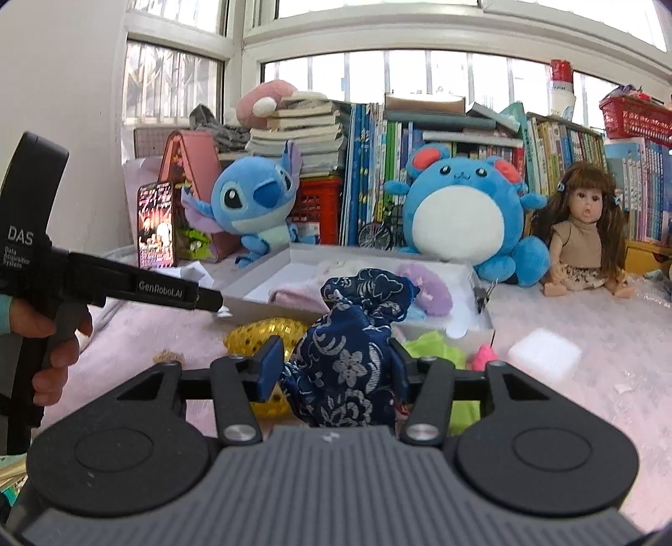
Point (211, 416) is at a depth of 202 mm.
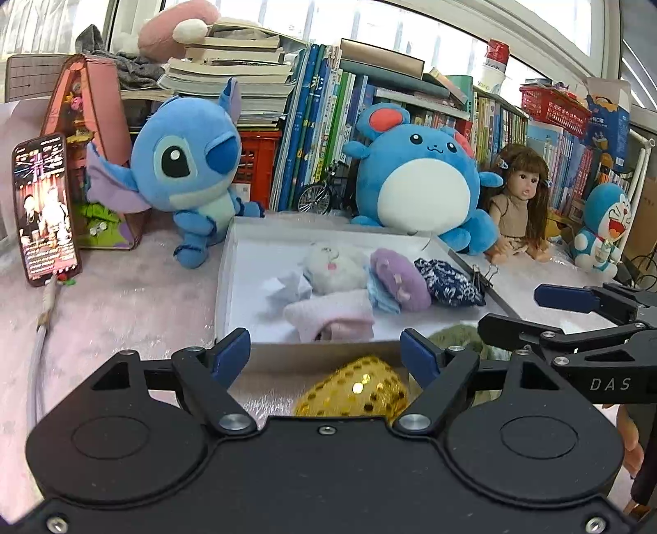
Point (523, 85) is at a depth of 618 mm.
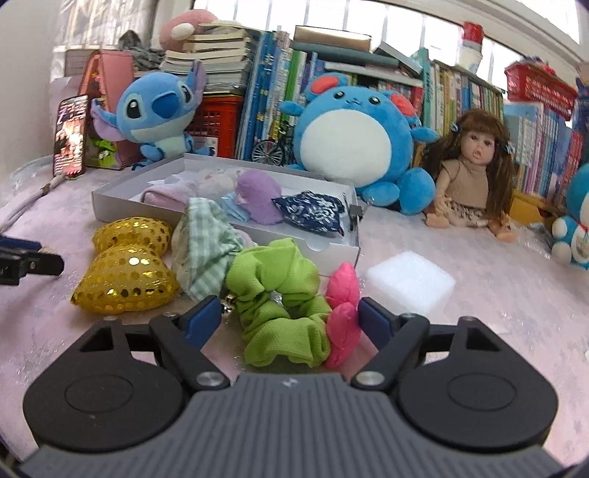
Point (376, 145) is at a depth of 382 mm.
